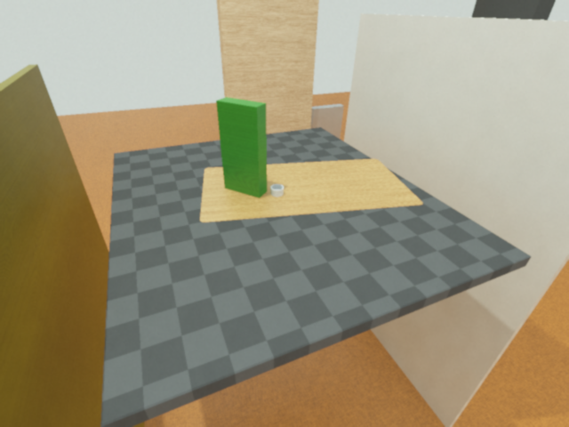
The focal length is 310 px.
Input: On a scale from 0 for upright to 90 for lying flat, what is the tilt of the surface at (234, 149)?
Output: 0°
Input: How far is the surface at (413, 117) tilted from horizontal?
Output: 90°
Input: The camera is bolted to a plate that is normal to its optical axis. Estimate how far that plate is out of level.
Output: 57°
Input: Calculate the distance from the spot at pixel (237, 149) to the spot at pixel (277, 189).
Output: 15.2cm
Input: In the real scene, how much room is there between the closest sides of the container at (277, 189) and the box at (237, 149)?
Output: 1.1cm
